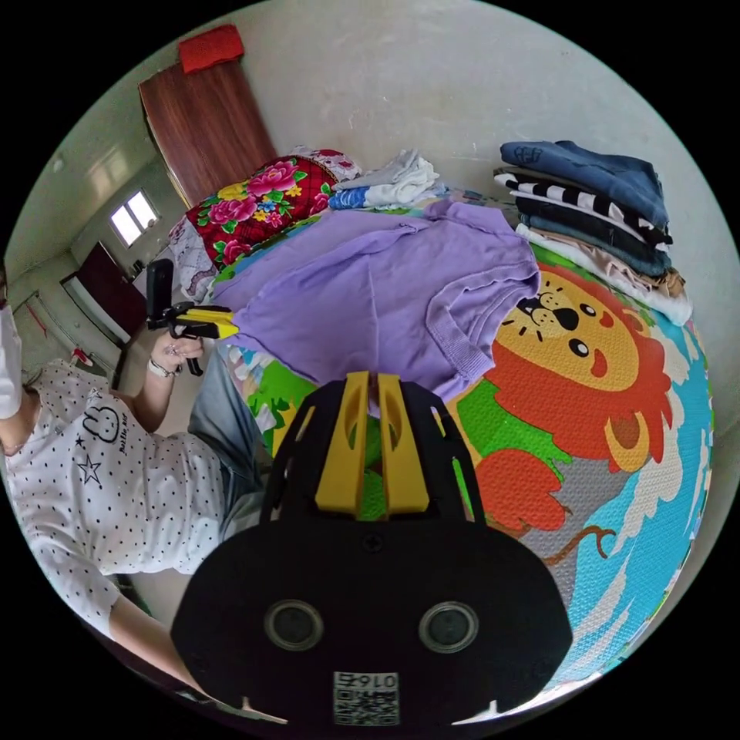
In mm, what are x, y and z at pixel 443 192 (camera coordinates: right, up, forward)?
(320, 826, 739)

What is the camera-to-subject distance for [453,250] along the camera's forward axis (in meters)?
0.383

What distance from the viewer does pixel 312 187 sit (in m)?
0.809

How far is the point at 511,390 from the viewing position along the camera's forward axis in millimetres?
229

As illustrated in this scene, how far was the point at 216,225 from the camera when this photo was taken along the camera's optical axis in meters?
0.703

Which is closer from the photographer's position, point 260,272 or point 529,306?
point 529,306

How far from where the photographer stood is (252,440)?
0.653 metres

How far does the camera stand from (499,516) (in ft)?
0.530

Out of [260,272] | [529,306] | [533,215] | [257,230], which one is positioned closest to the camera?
[529,306]

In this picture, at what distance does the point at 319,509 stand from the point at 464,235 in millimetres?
532

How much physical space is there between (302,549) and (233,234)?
1.111 m

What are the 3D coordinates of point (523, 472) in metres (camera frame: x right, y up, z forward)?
(0.153, -0.098, 0.177)

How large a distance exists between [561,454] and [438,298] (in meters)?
0.270

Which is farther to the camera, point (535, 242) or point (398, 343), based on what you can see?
point (535, 242)

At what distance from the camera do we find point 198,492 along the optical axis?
0.319m

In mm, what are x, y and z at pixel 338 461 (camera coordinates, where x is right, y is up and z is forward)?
(-12, -29, 71)

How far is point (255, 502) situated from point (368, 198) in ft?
3.420

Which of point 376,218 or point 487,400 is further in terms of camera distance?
point 376,218

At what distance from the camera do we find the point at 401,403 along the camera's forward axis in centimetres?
9.5

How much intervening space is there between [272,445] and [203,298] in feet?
3.003

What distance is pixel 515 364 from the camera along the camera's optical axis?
24.6 cm

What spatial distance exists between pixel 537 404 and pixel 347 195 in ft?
3.244

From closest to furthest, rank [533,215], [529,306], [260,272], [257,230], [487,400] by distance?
[487,400], [529,306], [533,215], [260,272], [257,230]
